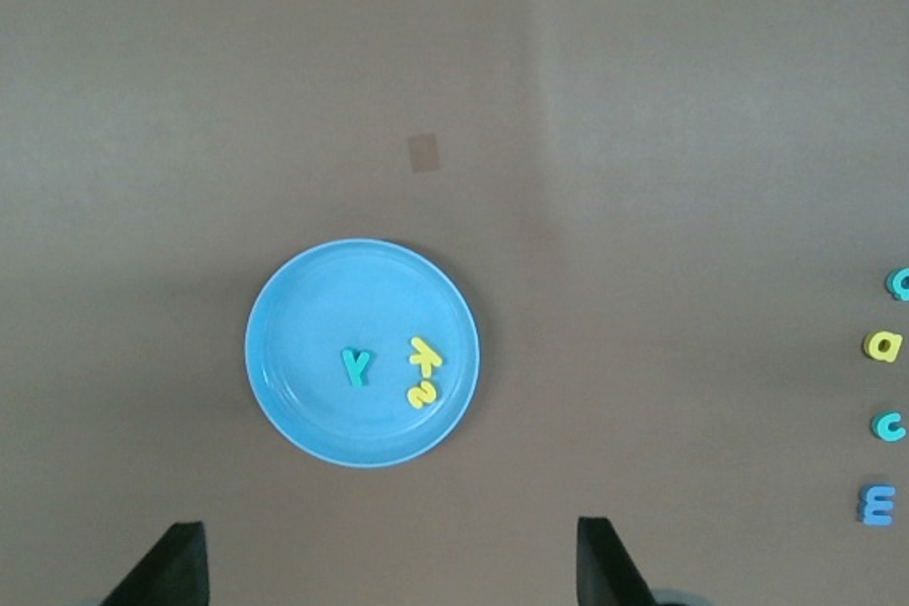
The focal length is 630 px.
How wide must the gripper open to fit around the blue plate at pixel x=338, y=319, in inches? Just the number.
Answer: 7.7
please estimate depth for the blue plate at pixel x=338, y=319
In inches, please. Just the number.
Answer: 21.3
